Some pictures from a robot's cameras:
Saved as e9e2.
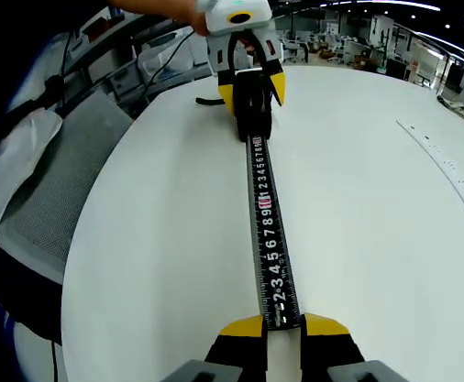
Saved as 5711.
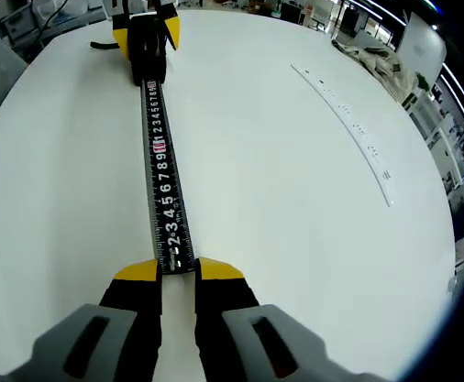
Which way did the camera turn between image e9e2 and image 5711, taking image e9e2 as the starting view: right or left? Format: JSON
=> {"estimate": "right"}
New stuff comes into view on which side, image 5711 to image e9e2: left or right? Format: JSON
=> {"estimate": "left"}
